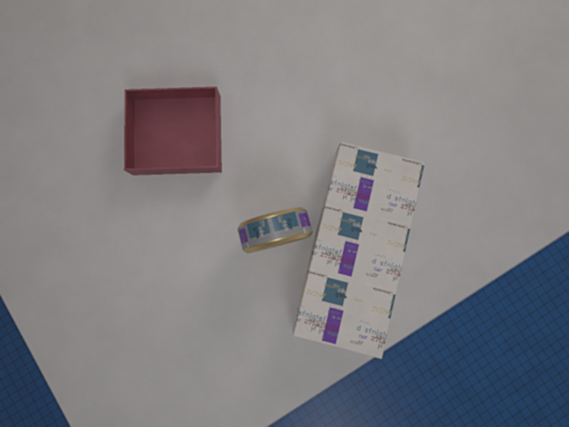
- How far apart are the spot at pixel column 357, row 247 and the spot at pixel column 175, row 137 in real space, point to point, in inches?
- 11 inches
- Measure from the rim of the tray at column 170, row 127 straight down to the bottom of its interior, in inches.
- 1 inch
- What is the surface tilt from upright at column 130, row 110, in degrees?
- 1 deg
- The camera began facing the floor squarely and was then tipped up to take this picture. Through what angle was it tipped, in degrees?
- 6 deg
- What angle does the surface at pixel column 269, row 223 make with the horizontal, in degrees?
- 6 deg
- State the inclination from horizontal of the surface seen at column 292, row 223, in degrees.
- 30 deg
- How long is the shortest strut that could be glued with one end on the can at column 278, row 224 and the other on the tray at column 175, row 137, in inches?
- 3 inches
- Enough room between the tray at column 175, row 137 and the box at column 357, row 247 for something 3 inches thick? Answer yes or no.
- yes
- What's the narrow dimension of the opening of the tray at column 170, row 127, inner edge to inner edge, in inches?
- 4 inches
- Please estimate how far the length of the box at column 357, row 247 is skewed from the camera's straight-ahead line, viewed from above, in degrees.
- 13 deg
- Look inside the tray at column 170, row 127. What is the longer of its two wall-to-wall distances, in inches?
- 4 inches
